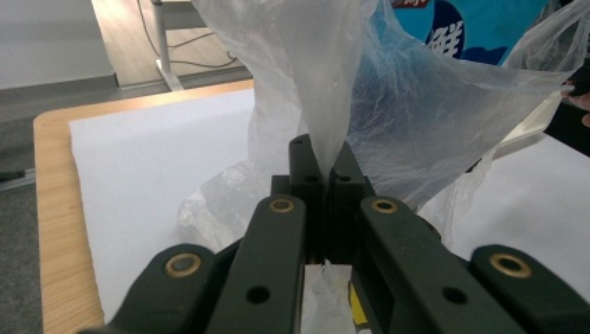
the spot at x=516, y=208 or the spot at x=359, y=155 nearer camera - the spot at x=359, y=155
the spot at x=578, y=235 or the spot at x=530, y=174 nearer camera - the spot at x=578, y=235
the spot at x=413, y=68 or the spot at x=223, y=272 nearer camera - the spot at x=223, y=272
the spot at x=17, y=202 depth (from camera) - 996 mm
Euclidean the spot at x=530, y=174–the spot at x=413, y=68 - 462 mm
